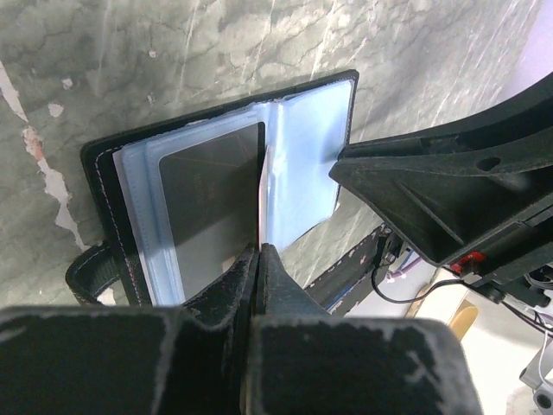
Distance between pixel x=22, y=381 and the dark card @ x=212, y=203 please
Round it. Say it as you would aloud.
Thirteen centimetres.
How far does the camera sit from the dark card @ x=212, y=203? Round it. Say it as you would aloud.
Fifteen centimetres.
Find the distance between pixel x=282, y=213 and pixel x=166, y=80. Round it. Say it as you would aloud.
Ten centimetres.
